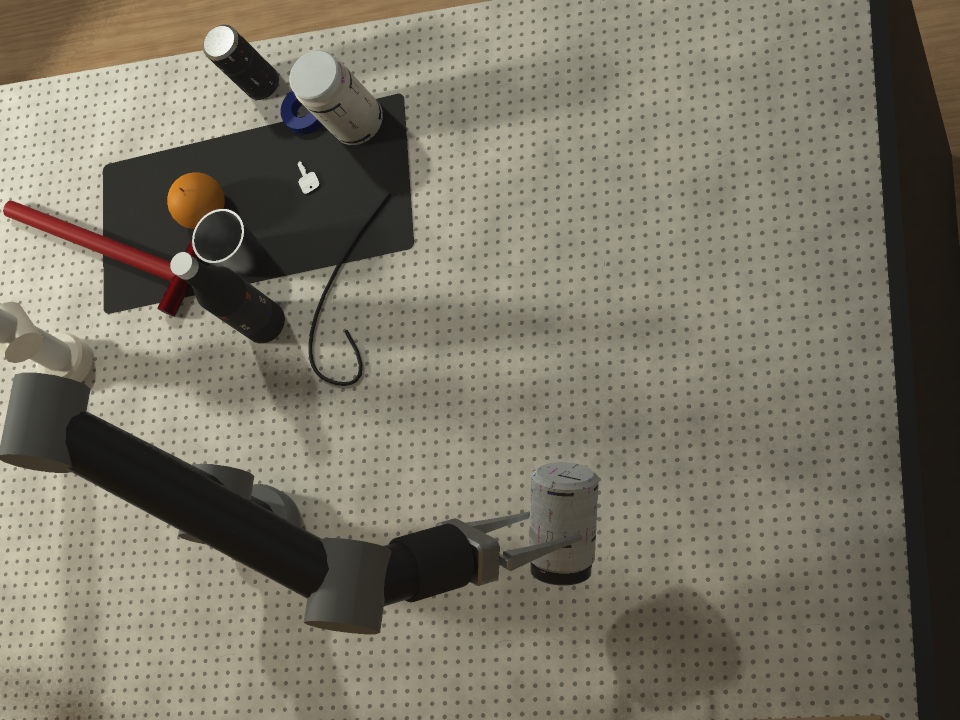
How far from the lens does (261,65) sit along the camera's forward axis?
2477mm

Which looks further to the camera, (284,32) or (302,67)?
(284,32)

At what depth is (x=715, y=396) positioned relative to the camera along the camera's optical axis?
2.17 metres

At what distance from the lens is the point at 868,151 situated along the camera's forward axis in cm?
220.1

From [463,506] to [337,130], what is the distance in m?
0.54

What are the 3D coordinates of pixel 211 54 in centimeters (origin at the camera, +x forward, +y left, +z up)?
(241.6, 36.0, 41.0)

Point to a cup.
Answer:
(227, 243)

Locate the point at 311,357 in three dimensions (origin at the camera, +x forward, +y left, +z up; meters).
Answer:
(2.374, 0.222, 0.003)

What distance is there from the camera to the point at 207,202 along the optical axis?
244.1cm

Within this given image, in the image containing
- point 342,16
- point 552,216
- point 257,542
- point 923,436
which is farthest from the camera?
point 342,16

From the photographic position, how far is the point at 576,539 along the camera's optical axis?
201.1 centimetres

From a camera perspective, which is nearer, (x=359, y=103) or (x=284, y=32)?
(x=359, y=103)

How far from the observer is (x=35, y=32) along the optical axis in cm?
368.7

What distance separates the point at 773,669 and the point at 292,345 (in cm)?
77.2

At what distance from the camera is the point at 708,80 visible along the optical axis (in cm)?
230.3

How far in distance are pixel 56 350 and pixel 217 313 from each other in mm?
279

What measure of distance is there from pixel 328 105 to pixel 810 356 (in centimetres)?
70.1

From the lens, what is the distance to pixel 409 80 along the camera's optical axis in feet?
8.06
